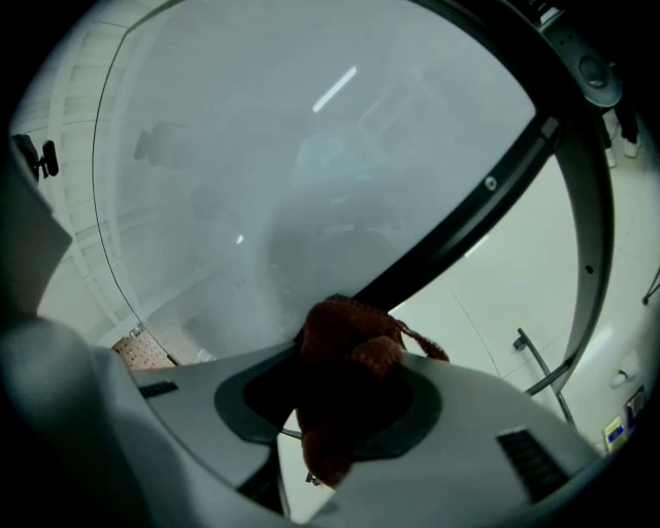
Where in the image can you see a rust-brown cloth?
(345, 351)

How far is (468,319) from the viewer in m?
0.746
